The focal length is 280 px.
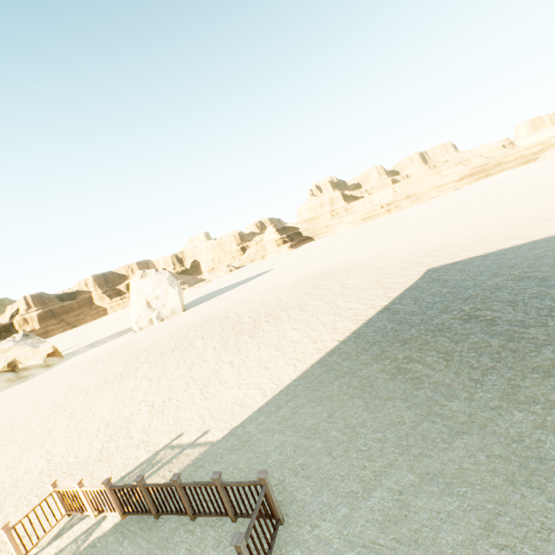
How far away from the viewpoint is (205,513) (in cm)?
552

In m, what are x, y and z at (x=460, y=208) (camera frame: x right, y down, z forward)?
(25.82, -9.70, 39.06)

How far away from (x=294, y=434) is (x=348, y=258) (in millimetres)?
26110

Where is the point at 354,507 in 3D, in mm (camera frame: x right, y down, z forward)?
(1320, 3960, 4773)

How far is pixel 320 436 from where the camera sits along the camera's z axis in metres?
6.65

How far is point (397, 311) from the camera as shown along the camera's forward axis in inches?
479

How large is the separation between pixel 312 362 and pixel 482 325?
18.6 ft

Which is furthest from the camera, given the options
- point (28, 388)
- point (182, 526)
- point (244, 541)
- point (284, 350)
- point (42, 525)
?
point (28, 388)

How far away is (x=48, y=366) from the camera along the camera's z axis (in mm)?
31891

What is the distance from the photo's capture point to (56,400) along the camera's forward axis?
17734mm

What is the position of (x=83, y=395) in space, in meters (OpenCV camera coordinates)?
(-11.70, 7.09, 16.75)

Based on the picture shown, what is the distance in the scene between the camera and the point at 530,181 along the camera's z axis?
40688 millimetres

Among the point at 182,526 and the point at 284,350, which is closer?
the point at 182,526

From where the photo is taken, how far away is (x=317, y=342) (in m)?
12.0

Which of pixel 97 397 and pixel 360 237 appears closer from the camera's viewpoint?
pixel 97 397

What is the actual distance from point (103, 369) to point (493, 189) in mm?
62063

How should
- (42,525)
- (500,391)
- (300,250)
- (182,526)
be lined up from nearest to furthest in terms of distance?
(182,526), (500,391), (42,525), (300,250)

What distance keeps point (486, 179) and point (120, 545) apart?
293 ft

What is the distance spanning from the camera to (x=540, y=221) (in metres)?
18.0

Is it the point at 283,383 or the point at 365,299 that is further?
the point at 365,299

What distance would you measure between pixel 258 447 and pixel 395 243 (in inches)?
1100

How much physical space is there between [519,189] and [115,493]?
1948 inches

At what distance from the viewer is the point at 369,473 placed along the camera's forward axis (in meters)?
5.29
